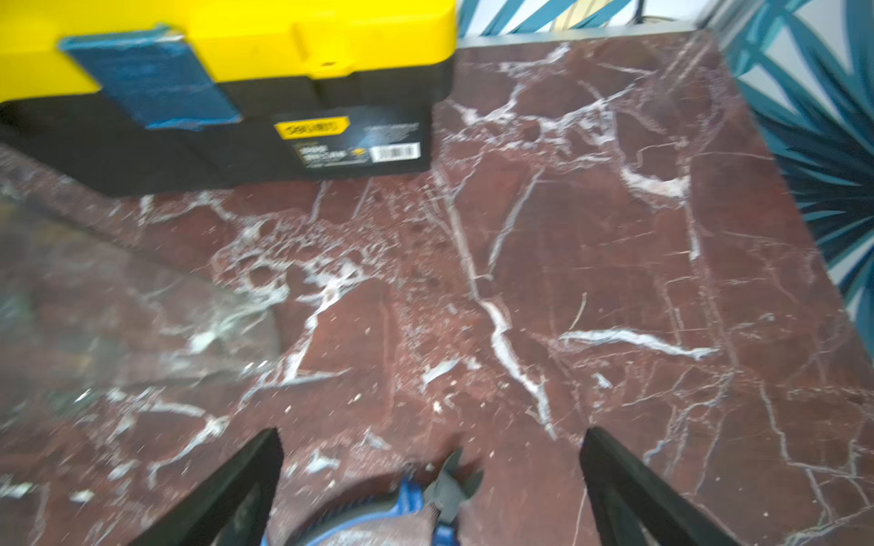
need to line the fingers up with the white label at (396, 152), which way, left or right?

Left.

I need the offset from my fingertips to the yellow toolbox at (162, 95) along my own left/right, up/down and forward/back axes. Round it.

Left by 17 centimetres / up by 9 centimetres / forward by 15 centimetres.

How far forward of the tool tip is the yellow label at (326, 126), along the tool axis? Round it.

20 centimetres.

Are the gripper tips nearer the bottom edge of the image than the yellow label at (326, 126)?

Yes.

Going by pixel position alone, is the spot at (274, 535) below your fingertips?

Yes.

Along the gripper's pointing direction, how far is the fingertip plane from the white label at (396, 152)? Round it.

23 centimetres.

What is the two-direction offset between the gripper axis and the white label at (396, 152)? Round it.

Left by 3 centimetres / up by 5 centimetres.

